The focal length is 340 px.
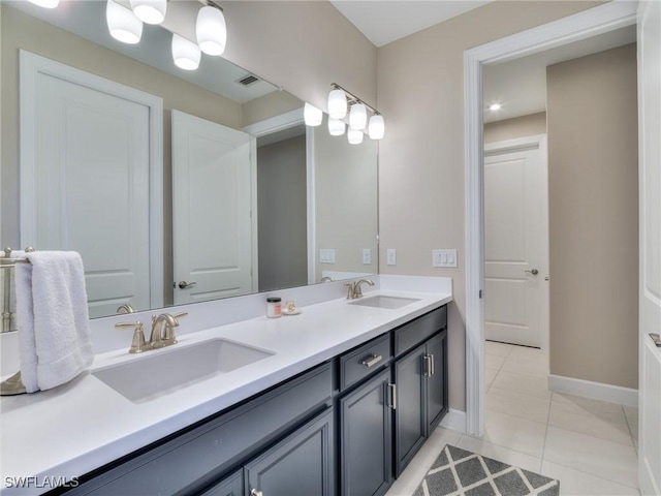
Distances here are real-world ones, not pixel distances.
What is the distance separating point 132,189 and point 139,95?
337mm

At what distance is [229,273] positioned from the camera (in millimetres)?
1495

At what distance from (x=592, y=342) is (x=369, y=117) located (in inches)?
92.0

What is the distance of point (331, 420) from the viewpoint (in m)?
1.12

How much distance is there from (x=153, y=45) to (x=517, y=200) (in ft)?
12.0

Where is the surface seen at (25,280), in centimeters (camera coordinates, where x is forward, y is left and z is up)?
(73, 67, -7)

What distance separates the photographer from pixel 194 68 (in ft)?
4.45

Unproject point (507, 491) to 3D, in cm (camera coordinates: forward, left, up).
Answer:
(155, -82, -112)

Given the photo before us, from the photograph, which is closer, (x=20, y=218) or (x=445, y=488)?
(x=20, y=218)

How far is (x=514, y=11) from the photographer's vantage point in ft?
6.38

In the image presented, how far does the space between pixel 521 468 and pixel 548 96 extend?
8.54ft

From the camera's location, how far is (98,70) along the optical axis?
3.51 ft

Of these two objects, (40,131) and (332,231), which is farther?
(332,231)

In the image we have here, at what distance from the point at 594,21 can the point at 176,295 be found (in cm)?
241

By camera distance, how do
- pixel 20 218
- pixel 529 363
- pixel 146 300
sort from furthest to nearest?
1. pixel 529 363
2. pixel 146 300
3. pixel 20 218

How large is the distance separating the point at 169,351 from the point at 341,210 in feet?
4.66

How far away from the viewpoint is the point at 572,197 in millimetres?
2541

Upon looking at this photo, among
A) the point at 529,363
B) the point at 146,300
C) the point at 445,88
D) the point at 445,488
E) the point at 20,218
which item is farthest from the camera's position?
the point at 529,363

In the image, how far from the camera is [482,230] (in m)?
2.03

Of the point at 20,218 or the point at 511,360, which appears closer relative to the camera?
the point at 20,218

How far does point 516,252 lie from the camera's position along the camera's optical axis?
3.69 m

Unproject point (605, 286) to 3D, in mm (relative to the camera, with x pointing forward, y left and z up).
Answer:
(2430, -1990, -280)

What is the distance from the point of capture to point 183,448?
695 mm
